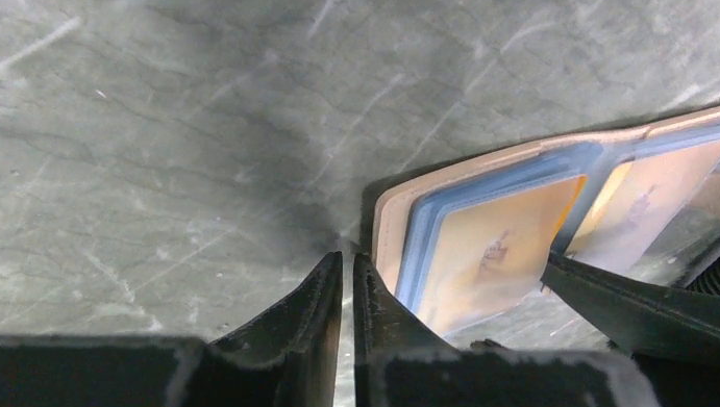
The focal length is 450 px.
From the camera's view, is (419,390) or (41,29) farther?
(41,29)

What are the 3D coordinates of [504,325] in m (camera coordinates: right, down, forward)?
(0.083, 0.070, 0.255)

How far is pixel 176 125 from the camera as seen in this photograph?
10.0 centimetres

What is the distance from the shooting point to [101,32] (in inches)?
3.22

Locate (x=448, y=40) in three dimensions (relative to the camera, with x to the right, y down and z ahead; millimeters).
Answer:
(21, -39, 107)

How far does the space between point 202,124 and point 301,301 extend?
45 mm

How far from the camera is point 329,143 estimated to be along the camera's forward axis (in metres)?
0.12

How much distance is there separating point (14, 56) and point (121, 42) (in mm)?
18

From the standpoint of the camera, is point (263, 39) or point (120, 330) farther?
point (120, 330)

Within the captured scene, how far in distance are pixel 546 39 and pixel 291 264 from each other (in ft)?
0.33

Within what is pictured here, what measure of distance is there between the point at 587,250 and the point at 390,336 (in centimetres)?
15.5

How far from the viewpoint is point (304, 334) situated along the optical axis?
81 millimetres

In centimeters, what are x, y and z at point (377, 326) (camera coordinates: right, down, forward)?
(0.3, 2.3, 8.5)

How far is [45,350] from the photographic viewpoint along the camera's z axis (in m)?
0.03

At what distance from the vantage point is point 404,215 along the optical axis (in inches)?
5.54

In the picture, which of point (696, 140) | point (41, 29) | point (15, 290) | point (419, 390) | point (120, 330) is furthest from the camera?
point (696, 140)

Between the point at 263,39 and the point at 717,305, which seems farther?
the point at 717,305

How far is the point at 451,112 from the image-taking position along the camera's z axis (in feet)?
0.41

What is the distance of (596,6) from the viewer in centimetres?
11.4

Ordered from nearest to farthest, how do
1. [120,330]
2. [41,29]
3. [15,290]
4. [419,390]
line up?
[419,390]
[41,29]
[15,290]
[120,330]

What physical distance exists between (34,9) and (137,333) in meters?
0.11

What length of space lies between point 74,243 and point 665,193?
218 millimetres

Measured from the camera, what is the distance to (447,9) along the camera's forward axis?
0.331 ft
